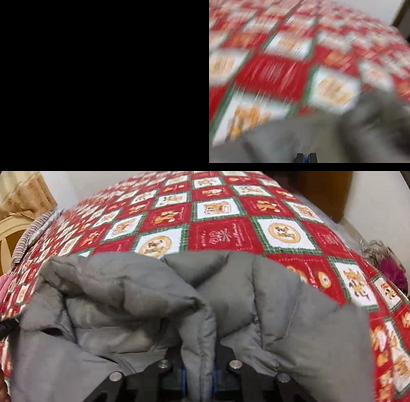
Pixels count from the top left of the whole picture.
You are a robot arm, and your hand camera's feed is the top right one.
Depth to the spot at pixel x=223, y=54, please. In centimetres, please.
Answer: The spot at pixel x=223, y=54 sits about 23.6 cm away.
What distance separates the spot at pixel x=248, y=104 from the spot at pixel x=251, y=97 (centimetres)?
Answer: I'd say 1.1 cm.
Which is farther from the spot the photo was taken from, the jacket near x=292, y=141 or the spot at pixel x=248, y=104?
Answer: The spot at pixel x=248, y=104 is more distant.
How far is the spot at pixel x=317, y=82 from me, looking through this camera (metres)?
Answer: About 0.232 m.
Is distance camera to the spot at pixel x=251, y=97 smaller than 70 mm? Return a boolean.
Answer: false
